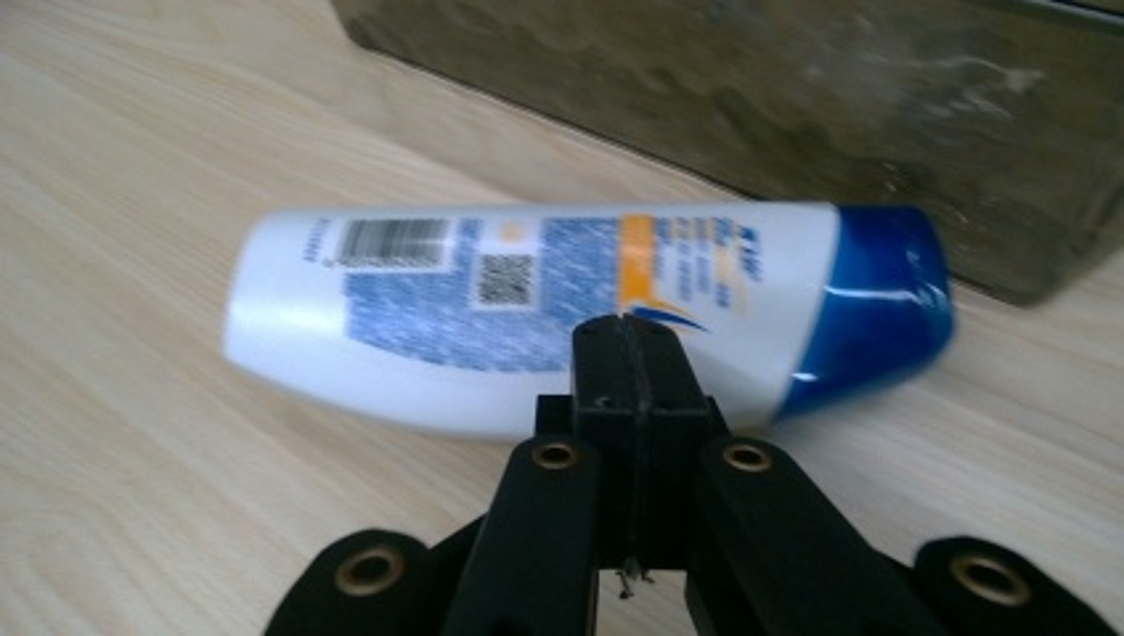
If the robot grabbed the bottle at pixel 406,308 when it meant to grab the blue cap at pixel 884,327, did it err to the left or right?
Left.
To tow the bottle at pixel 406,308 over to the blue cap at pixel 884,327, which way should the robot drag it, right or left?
Right.
